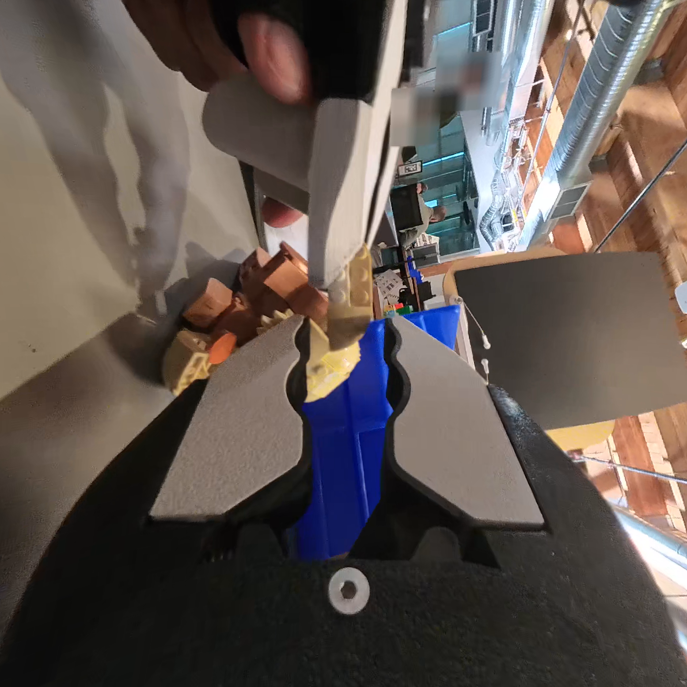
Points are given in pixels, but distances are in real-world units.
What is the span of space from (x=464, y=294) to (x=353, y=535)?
48.9cm

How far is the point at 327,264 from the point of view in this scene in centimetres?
11.8

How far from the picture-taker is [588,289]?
62.1 cm

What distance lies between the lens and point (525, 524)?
0.205ft

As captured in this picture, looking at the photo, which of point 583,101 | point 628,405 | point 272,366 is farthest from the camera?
point 583,101

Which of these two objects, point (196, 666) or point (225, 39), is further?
point (225, 39)

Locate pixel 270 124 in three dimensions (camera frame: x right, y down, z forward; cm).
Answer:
(-2.3, -6.9, 11.2)

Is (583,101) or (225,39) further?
(583,101)

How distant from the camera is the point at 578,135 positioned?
10.977ft

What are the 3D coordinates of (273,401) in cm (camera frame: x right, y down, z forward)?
(-1.7, 1.4, 8.7)

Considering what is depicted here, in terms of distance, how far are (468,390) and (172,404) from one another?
7.4cm

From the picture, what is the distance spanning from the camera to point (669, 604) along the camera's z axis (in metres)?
3.306

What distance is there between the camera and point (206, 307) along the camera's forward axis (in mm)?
158

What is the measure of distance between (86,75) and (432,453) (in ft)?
0.605

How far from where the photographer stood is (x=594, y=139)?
333.0 cm

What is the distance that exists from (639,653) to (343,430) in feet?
0.577

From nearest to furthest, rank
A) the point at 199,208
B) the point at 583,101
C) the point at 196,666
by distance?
the point at 196,666 → the point at 199,208 → the point at 583,101

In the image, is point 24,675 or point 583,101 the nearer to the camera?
point 24,675

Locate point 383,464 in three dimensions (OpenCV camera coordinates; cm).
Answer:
(0.9, 2.6, 7.7)

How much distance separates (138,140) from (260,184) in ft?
0.192

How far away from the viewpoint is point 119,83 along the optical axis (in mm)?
155

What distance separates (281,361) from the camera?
4.00 inches

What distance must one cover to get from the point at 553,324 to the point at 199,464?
0.659 metres
